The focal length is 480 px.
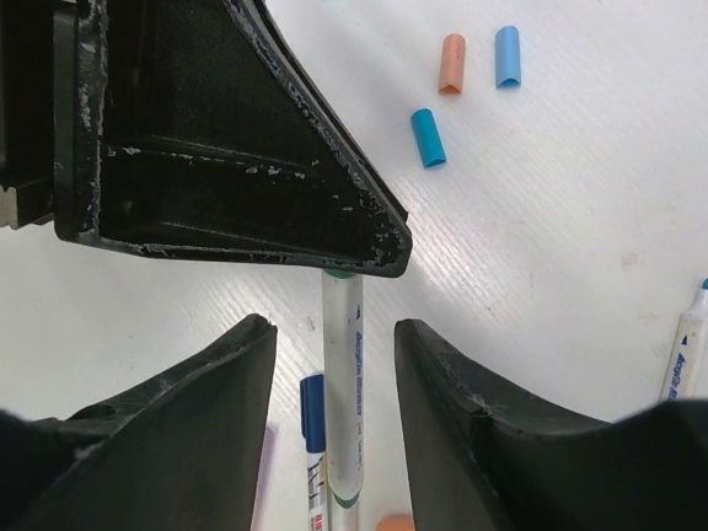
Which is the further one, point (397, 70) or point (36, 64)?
point (397, 70)

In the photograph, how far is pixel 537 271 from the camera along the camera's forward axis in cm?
25.4

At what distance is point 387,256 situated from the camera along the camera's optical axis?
0.426ft

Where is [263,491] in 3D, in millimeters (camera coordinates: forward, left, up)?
(268, 51, -127)

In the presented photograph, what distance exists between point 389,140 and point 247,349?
0.193 meters

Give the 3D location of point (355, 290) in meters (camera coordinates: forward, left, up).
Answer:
(0.144, -0.001, -0.008)

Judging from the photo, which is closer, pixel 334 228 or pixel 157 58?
pixel 157 58

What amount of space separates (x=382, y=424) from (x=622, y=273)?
0.482ft

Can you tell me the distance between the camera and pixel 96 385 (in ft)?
0.961

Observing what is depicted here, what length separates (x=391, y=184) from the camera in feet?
0.892

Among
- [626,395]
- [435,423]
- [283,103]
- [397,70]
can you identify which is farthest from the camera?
[397,70]

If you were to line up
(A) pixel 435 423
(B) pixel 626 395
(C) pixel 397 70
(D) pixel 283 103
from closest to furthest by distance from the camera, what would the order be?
(A) pixel 435 423, (D) pixel 283 103, (B) pixel 626 395, (C) pixel 397 70

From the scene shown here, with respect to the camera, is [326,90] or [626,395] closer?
[626,395]

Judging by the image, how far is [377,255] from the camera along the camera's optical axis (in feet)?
0.425

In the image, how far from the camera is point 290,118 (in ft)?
0.374

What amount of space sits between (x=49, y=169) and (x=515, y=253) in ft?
0.712

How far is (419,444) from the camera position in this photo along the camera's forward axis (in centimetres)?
10.6

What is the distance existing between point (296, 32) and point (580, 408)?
0.865ft

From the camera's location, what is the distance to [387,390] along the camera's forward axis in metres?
0.262

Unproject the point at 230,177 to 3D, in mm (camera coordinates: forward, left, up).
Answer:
(117, 30, 21)

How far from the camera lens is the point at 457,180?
266 mm

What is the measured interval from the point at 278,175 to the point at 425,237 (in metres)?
0.159

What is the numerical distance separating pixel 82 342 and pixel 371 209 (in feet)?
0.833
